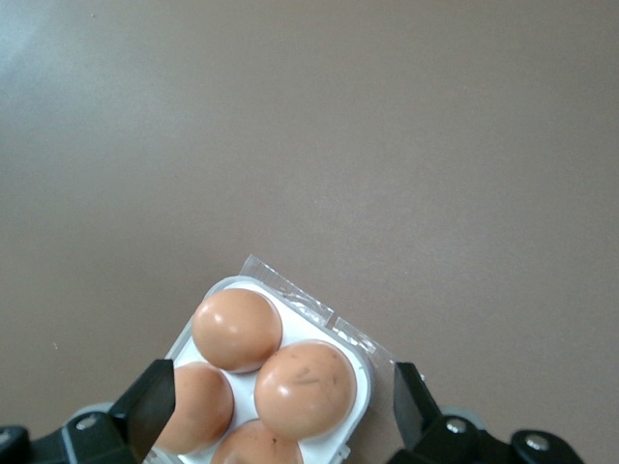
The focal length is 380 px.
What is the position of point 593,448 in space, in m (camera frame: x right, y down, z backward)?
(0.128, 0.098, -0.170)

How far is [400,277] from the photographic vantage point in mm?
215

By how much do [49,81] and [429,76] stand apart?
0.356 meters

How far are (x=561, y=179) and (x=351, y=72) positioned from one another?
152 mm

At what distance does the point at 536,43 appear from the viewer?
23.4cm

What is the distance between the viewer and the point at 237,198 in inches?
10.33

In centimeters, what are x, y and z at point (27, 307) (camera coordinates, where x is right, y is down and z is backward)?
(-22.0, 5.8, -28.6)

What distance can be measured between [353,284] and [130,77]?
27.5cm

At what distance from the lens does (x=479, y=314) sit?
198 millimetres

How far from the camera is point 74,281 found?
281mm

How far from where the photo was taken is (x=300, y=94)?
0.898ft

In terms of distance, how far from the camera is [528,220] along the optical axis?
0.673 ft

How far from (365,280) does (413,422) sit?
0.107 metres

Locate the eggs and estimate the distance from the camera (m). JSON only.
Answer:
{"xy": [306, 388], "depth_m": 0.158}

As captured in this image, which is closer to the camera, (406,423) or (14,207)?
(406,423)

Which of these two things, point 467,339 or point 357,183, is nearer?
point 467,339

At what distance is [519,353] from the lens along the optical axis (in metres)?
0.188

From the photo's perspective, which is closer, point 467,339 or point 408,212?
point 467,339
